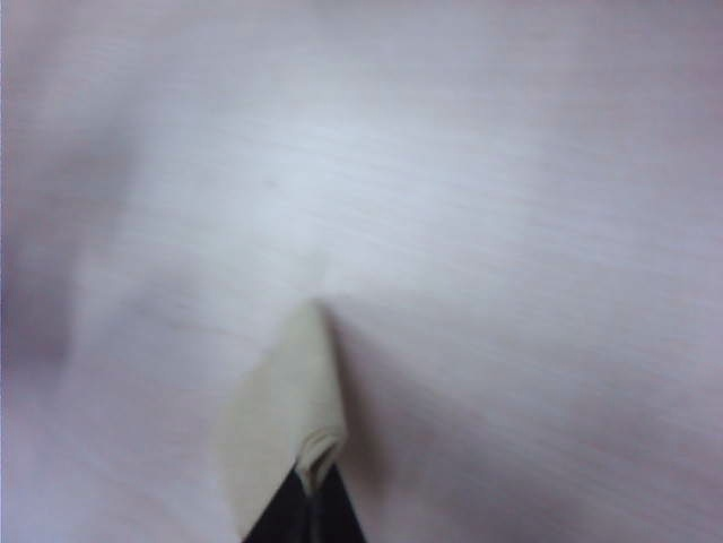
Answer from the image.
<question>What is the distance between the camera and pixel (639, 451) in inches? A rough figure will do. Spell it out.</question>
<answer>Four inches</answer>
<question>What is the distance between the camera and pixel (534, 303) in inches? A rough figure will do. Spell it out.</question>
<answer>Five inches</answer>
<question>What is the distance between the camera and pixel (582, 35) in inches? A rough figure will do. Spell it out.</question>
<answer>Six inches</answer>
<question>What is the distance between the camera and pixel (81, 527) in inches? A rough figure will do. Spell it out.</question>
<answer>Seven inches</answer>
